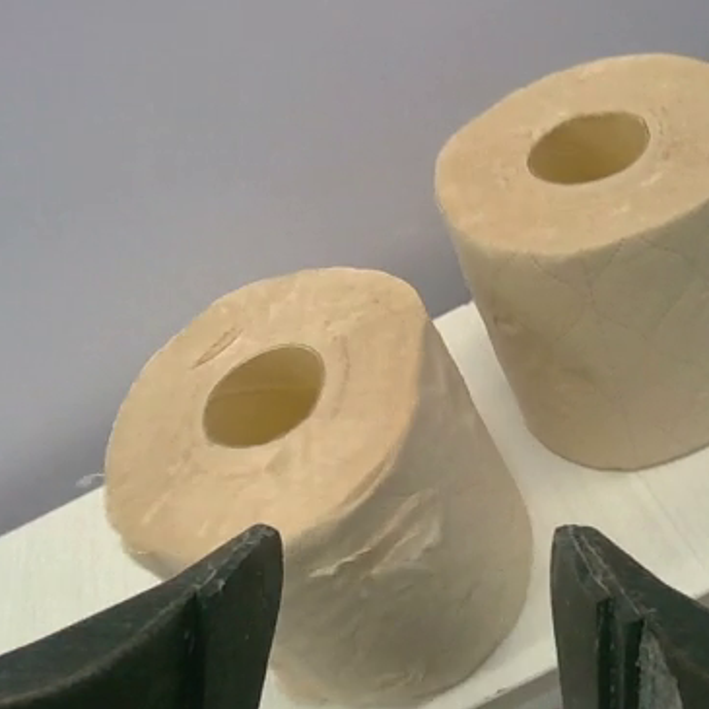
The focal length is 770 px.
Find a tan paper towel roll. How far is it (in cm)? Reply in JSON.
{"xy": [601, 206], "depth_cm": 22.9}
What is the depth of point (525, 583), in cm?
28.0
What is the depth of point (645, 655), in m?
0.084
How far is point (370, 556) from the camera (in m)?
0.211
